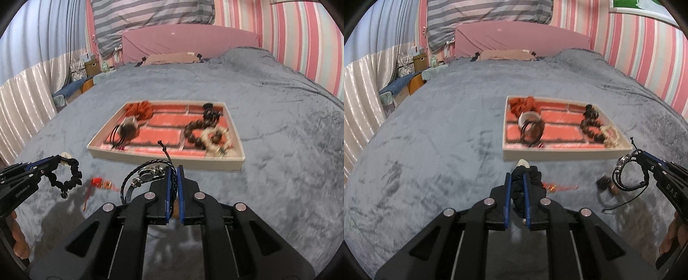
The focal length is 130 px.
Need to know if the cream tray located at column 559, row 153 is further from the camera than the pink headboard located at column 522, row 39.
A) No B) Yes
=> A
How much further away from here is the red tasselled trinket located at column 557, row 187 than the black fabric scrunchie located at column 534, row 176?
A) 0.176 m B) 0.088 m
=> B
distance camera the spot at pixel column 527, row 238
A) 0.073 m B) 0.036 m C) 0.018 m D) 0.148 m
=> D
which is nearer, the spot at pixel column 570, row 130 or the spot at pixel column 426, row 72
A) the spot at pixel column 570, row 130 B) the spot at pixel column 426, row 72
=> A
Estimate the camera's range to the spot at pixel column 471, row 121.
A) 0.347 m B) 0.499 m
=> A
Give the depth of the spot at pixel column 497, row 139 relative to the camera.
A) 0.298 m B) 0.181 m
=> A
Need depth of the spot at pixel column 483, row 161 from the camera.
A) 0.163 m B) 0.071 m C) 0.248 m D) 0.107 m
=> C
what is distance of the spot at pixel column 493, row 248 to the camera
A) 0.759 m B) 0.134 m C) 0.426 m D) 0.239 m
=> B
